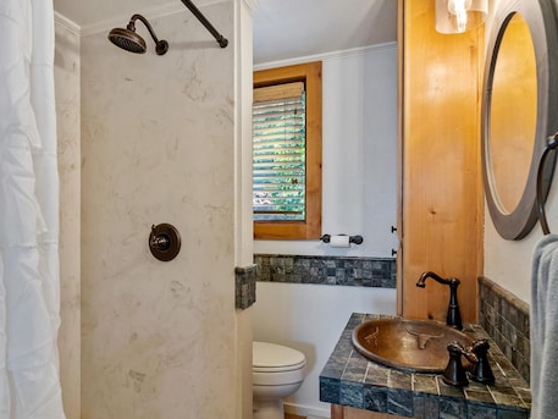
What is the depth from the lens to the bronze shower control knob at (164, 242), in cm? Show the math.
Opposite edges: (165, 223), (165, 262)
True size across the view ≈ 17.7 cm
Size in the image = 262 - 223 = 39 px
Focal length ≈ 350 px
Distance from the camera = focal length × true size / size in the image = 350 × 17.7 / 39 = 158.8 cm
